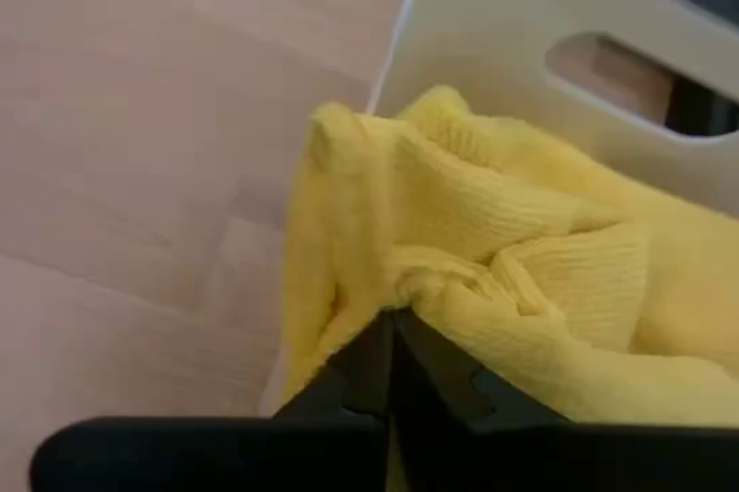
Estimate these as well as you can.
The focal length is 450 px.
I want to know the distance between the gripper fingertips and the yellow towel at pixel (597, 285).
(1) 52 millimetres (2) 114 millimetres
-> 1
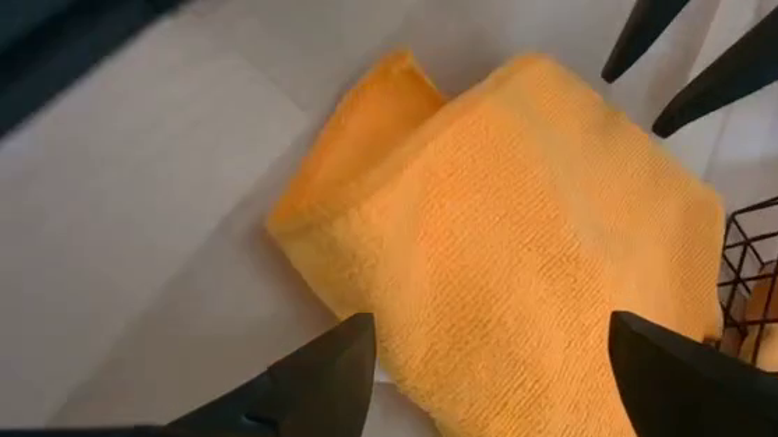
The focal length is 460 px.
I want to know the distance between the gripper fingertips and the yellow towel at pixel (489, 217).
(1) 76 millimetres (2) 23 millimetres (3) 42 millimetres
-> 3
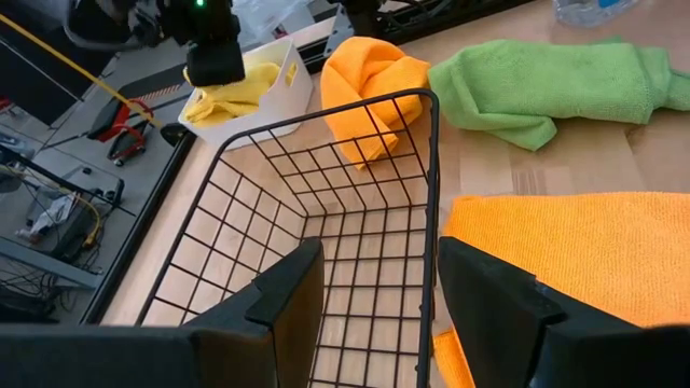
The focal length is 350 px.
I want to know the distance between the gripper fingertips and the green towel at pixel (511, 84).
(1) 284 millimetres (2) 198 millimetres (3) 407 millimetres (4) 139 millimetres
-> 1
